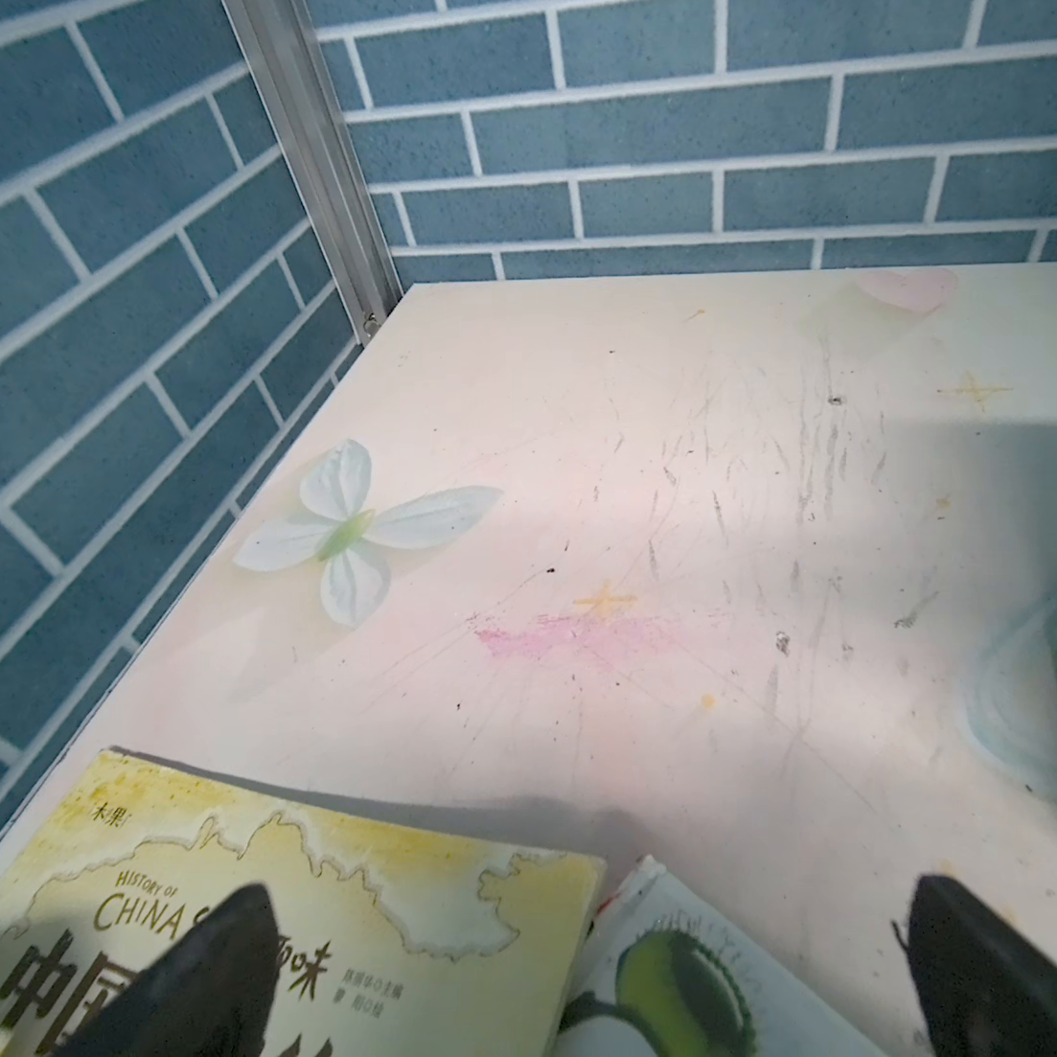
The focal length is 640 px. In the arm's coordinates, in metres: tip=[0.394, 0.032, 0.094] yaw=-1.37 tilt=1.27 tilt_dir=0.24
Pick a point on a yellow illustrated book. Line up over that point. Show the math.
Yellow illustrated book: pixel (432, 927)
Going straight down, the gripper lands at: (622, 1044)
Error right in the image ≈ -0.049 m
Error up in the image ≈ 0.023 m
Image right, in the arm's axes = (cos(yaw), sin(yaw)) = (cos(-1.37), sin(-1.37)) = (0.199, -0.980)
Image up, in the arm's axes = (-sin(yaw), cos(yaw)) = (0.980, 0.199)
Move = error right × image right + error up × image up = -0.049 × (0.199, -0.980) + 0.023 × (0.980, 0.199) = (0.013, 0.053) m
Target = tip + move = (0.394, 0.032) + (0.013, 0.053) = (0.407, 0.085) m
Length of the move = √(0.013² + 0.053²) = 0.055 m
Lined up before the move (within 0.02 m)? 0.055 ≥ 0.02, so no
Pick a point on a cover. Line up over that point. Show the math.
Cover: pixel (700, 971)
Going straight down, the gripper lands at: (622, 1044)
Error right in the image ≈ 0.021 m
Error up in the image ≈ 0.012 m
Image right, in the arm's axes = (cos(yaw), sin(yaw)) = (cos(-1.37), sin(-1.37)) = (0.199, -0.980)
Image up, in the arm's axes = (-sin(yaw), cos(yaw)) = (0.980, 0.199)
Move = error right × image right + error up × image up = 0.021 × (0.199, -0.980) + 0.012 × (0.980, 0.199) = (0.016, -0.018) m
Target = tip + move = (0.394, 0.032) + (0.016, -0.018) = (0.410, 0.014) m
Length of the move = √(0.016² + (-0.018)²) = 0.024 m
Lined up before the move (within 0.02 m)? 0.024 ≥ 0.02, so no
